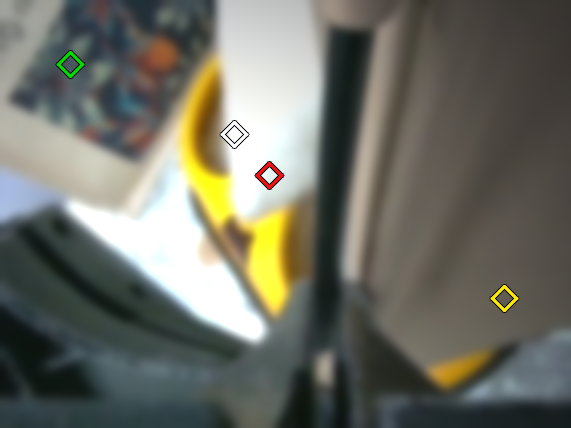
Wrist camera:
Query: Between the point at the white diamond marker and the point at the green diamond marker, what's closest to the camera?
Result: point at the white diamond marker
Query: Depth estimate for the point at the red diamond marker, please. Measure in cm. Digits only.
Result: 32.8
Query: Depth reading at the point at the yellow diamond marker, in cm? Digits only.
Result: 16.7
